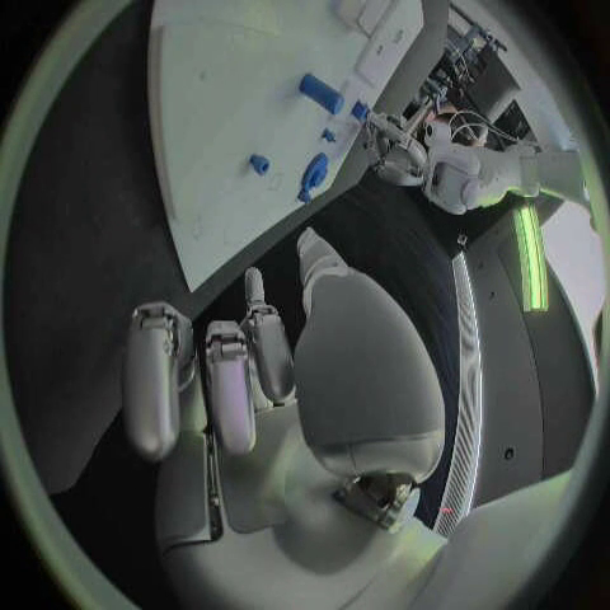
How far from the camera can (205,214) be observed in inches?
5.15

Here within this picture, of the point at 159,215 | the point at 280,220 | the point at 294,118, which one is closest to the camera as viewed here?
the point at 159,215

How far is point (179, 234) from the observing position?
12.0cm

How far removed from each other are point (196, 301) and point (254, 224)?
0.422 feet

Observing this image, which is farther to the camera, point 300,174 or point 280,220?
point 280,220

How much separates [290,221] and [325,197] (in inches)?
7.06

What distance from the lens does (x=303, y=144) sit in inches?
7.18

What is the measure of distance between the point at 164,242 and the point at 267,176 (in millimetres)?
123

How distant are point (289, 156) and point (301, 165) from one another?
0.051 meters

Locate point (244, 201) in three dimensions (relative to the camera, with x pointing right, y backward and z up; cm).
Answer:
(-6.2, -17.1, 9.2)

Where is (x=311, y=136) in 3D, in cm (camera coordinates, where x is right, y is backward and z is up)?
(1.5, -18.4, 17.7)

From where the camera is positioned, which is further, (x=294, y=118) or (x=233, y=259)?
(x=233, y=259)

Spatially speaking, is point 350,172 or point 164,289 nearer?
point 164,289

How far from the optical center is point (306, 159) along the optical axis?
22.1cm

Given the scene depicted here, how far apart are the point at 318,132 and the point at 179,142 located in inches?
7.53

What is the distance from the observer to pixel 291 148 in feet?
0.557

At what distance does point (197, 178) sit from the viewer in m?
0.096

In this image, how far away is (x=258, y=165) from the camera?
0.126m

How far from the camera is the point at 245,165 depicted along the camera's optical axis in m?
0.132

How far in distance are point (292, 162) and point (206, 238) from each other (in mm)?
136

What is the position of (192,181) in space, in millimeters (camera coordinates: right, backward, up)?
(-75, -93, 69)

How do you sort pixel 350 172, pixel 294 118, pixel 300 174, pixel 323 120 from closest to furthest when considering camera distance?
pixel 294 118 < pixel 323 120 < pixel 300 174 < pixel 350 172

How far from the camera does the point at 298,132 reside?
156 mm
